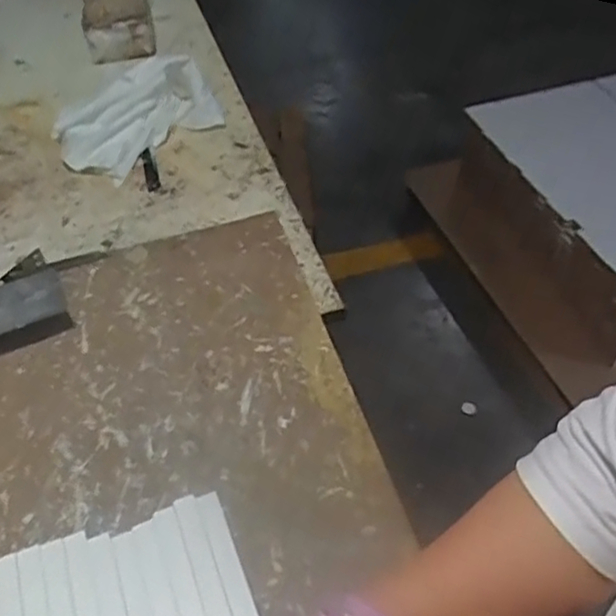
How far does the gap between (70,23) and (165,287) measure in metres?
0.974

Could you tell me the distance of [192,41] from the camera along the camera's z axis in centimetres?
112.8

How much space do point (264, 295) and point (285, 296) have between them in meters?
0.022

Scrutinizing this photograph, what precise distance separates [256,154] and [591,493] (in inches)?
25.47

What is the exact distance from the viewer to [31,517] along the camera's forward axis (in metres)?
0.514

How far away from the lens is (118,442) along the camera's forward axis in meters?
0.555

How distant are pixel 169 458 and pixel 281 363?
0.435 ft

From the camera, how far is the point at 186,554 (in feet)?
1.454

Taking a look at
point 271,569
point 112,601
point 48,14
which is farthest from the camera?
point 48,14

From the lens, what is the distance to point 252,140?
0.909 m

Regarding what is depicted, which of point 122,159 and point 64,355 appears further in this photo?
point 122,159

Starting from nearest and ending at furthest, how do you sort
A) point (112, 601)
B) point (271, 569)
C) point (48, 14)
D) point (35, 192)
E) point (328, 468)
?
1. point (112, 601)
2. point (271, 569)
3. point (328, 468)
4. point (35, 192)
5. point (48, 14)

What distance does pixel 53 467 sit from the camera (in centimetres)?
53.9

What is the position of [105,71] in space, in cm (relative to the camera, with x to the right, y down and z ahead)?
(-33.5, -39.0, 108.1)

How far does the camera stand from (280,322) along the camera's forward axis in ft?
2.126

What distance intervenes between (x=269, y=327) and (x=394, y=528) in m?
0.234

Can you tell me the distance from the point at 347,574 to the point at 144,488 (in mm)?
174

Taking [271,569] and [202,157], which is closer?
[271,569]

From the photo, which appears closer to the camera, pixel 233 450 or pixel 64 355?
pixel 233 450

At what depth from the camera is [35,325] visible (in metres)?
0.641

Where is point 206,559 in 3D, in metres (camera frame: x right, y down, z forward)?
(-0.068, 0.169, 0.440)

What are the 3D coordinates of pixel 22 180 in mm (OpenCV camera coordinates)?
(-376, -167, 862)

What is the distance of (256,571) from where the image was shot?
0.472 meters
